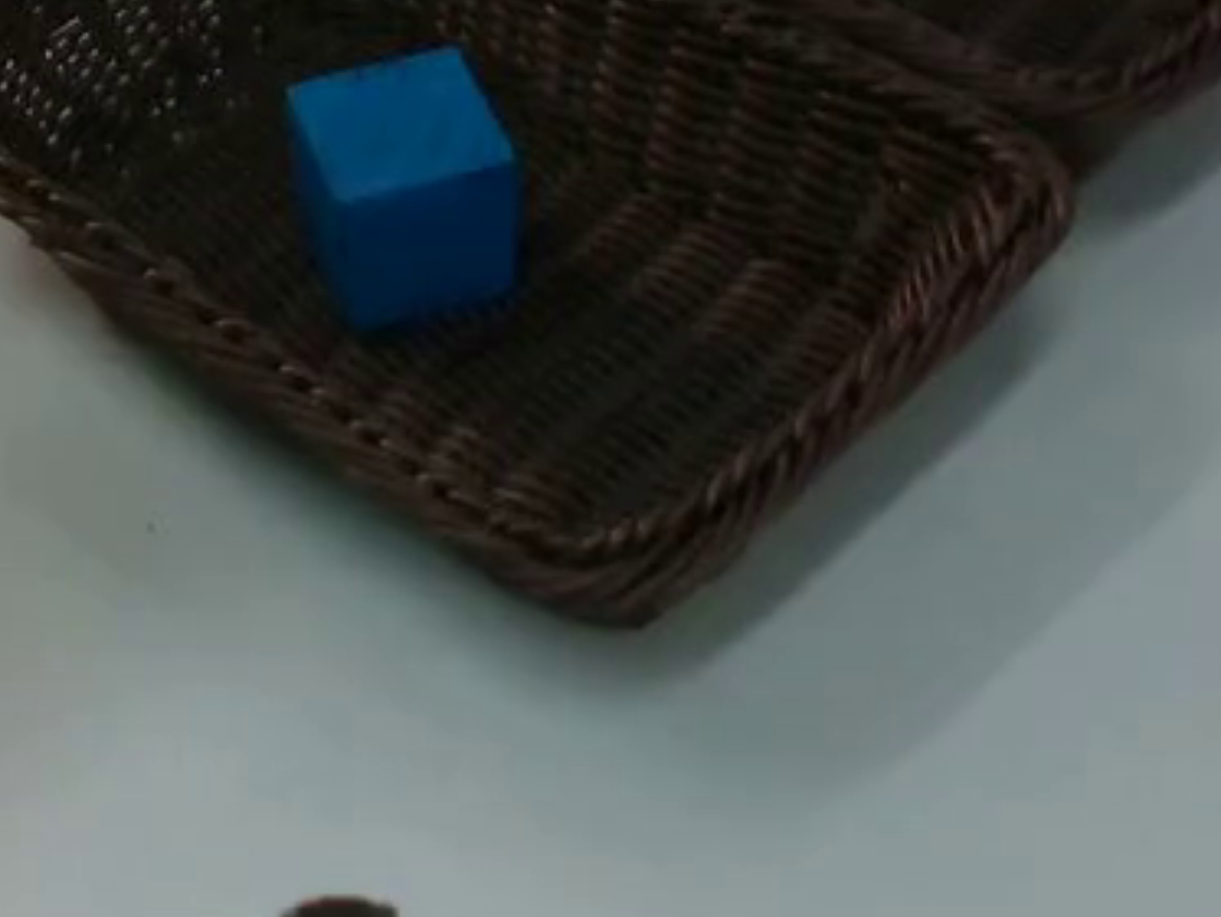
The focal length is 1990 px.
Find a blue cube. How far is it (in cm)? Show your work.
Position in the image: (407, 175)
Edges: (380, 65), (441, 312)
Apparent size = sqrt((441 - 380)**2 + (312 - 65)**2) = 254 px
Physical size ~ 6.8 cm
Distance from the camera = focal length * physical size / apparent size = 1990 * 6.8 / 254 = 53.3 cm
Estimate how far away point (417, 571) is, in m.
0.504
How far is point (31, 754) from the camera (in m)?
0.474
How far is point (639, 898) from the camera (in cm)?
43.9
